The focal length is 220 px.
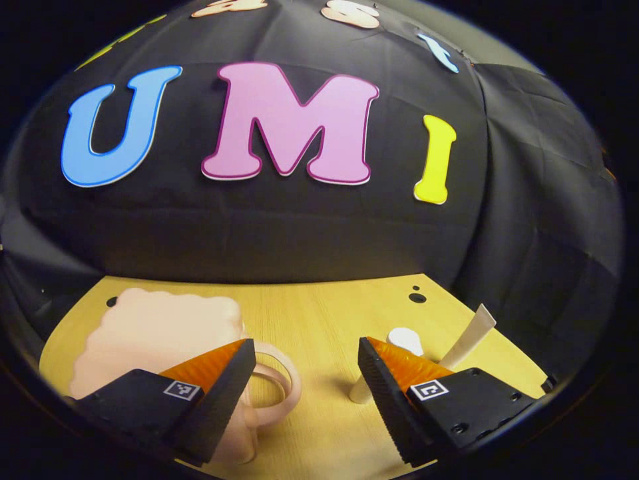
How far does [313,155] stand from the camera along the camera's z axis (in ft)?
1.274

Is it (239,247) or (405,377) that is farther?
(239,247)

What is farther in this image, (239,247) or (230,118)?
(239,247)

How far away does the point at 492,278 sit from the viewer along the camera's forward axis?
24.51 inches

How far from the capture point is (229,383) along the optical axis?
77mm

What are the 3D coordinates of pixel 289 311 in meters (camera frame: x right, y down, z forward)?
(-0.069, 0.184, 0.468)

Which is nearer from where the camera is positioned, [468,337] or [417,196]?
[468,337]

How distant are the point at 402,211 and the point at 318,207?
22.9cm

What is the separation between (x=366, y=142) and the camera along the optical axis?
405 mm

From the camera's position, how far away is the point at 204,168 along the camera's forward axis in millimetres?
339

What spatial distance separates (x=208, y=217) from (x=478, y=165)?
0.823 metres

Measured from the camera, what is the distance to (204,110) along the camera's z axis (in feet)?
0.912

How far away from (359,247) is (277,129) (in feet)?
1.231

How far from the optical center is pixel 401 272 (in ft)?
2.188

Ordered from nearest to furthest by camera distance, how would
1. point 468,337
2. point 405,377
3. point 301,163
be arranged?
point 405,377 → point 468,337 → point 301,163

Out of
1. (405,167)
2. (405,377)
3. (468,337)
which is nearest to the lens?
(405,377)

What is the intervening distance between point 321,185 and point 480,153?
598 millimetres

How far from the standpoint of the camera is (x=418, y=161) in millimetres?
466

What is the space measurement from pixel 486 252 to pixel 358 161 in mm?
653

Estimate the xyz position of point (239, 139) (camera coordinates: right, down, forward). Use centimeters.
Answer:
(-14.2, -20.5, 32.9)

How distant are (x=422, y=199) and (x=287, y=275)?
0.425 metres

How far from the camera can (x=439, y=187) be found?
1.730ft

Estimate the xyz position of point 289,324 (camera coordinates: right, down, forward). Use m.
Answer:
(-0.063, 0.202, 0.423)
